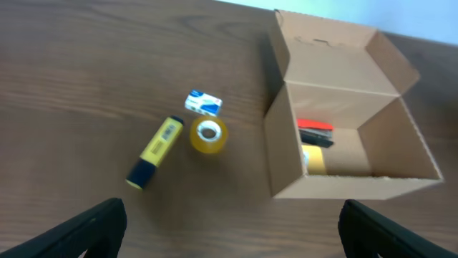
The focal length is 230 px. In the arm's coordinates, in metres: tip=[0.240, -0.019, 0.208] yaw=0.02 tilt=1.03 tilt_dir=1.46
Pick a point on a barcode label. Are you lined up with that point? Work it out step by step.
Barcode label: pixel (170, 127)
Where the gripper would land, going straight down: (189, 252)
Gap right in the picture ≈ -0.045 m
Gap up in the picture ≈ 0.160 m
Picture right, in the arm's axes = (cos(yaw), sin(yaw)) = (cos(0.02), sin(0.02)) = (1.000, 0.020)
Picture up, in the arm's axes = (-sin(yaw), cos(yaw)) = (-0.020, 1.000)
Move = gap right × picture right + gap up × picture up = -0.045 × (1.000, 0.020) + 0.160 × (-0.020, 1.000) = (-0.048, 0.159) m
Goal = tip + move = (0.240, -0.019) + (-0.048, 0.159) = (0.192, 0.140) m
Distance to move = √((-0.048)² + 0.159²) = 0.166 m
Lined up (within 0.02 m)? 0.166 ≥ 0.02, so no
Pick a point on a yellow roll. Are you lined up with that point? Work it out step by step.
Yellow roll: pixel (209, 130)
Where the gripper would land, going straight down: (189, 252)
Gap right in the picture ≈ 0.013 m
Gap up in the picture ≈ 0.170 m
Picture right, in the arm's axes = (cos(yaw), sin(yaw)) = (cos(0.02), sin(0.02)) = (1.000, 0.020)
Picture up, in the arm's axes = (-sin(yaw), cos(yaw)) = (-0.020, 1.000)
Move = gap right × picture right + gap up × picture up = 0.013 × (1.000, 0.020) + 0.170 × (-0.020, 1.000) = (0.010, 0.170) m
Goal = tip + move = (0.240, -0.019) + (0.010, 0.170) = (0.250, 0.151) m
Distance to move = √(0.010² + 0.170²) = 0.170 m
Lined up (within 0.02 m)? 0.170 ≥ 0.02, so no
